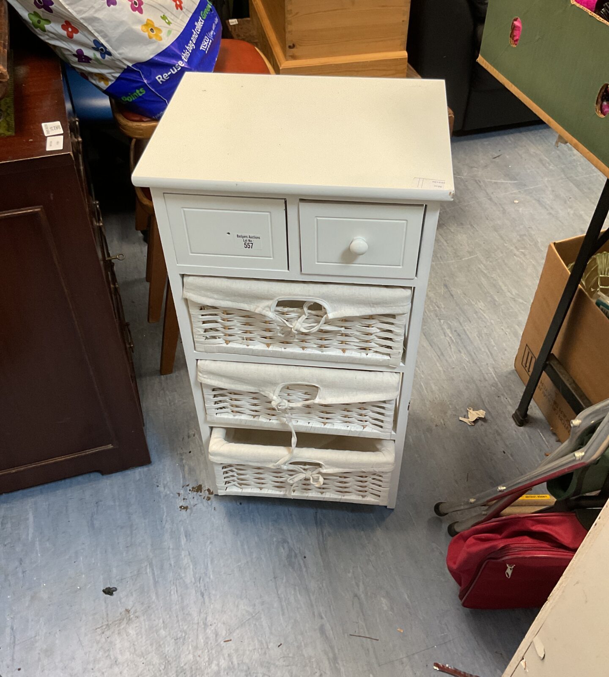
Q1. Which is further into the scene, the orange cushion at x=223, y=65 or the white storage unit at x=303, y=269?
A1. The orange cushion, it's more distant.

Q2. Which is further into the scene, the spot at pixel x=448, y=337 or the red suitcase at x=513, y=558?
A2. The spot at pixel x=448, y=337, it's more distant.

Q3. Which is further into the scene, the woven wicker basket at x=302, y=325 or the spot at pixel x=506, y=315?
A3. The spot at pixel x=506, y=315, it's more distant.

Q4. In this picture, how far from the camera is the white fabric basket liner at x=297, y=291? No need to be exact.
A4. 5 feet from the camera.

Q5. distance from the white storage unit at x=303, y=269 to the red suitcase at x=513, y=558? No need to be exact.
A5. The distance is about 2 feet.

Q6. Estimate depth: the spot at pixel x=315, y=287. No need to be exact.
A6. It's roughly 5 feet from the lens.

Q7. From the camera, how far is the spot at pixel x=55, y=225? No need to be exact.
A7. Roughly 5 feet.

